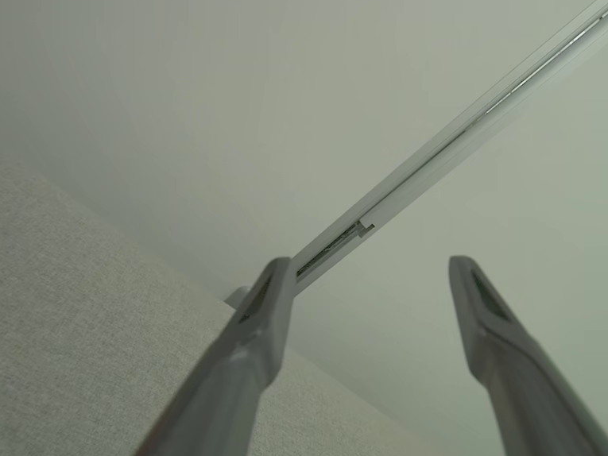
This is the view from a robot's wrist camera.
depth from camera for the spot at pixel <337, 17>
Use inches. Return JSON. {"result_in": 23.8}
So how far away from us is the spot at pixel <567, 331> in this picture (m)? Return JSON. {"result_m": 0.845}
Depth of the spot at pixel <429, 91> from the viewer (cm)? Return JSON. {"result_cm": 64.8}
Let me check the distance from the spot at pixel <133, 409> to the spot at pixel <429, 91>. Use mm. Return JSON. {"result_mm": 610}
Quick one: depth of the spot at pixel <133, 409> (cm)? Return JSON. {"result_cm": 27.8}
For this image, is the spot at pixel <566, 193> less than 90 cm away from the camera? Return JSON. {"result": true}
